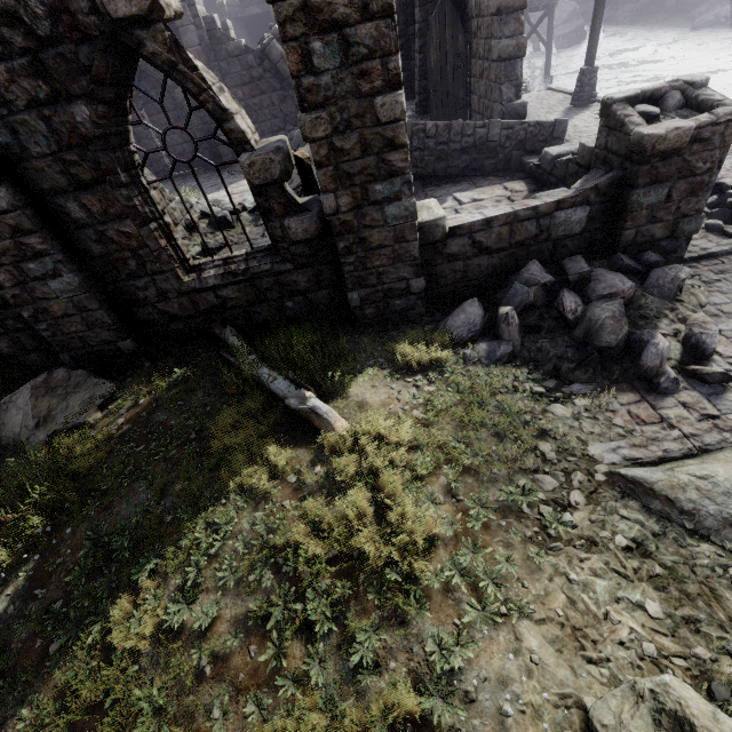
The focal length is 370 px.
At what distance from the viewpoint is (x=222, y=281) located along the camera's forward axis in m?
6.36

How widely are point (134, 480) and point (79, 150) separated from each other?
447 cm

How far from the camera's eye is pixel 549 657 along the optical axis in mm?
2947

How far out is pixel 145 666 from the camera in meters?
3.32

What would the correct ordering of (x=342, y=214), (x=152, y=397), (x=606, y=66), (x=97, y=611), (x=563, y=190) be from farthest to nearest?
(x=606, y=66) > (x=563, y=190) > (x=152, y=397) > (x=342, y=214) > (x=97, y=611)

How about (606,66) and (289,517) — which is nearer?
(289,517)

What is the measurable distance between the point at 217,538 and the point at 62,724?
1747 millimetres

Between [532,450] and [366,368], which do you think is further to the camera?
[366,368]

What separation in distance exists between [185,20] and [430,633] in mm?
20213

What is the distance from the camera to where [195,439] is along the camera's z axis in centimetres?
504

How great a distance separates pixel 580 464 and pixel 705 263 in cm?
533

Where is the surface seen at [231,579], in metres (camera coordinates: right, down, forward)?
(-1.34, 2.13, 3.65)

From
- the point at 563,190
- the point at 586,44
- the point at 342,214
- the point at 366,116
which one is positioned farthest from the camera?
the point at 586,44

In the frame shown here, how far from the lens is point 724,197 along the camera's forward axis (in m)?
8.36

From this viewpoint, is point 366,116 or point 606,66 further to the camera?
point 606,66

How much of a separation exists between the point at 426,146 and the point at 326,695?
11436mm

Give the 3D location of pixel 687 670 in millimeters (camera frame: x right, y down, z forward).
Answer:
(2496, 2363, 2838)

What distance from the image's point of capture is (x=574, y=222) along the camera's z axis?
616 centimetres

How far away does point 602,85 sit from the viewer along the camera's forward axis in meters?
25.8

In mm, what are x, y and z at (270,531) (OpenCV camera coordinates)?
(-1038, 1796, 3977)

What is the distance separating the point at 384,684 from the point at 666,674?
2.00m

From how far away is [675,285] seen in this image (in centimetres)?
564

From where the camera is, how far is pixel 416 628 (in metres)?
3.18
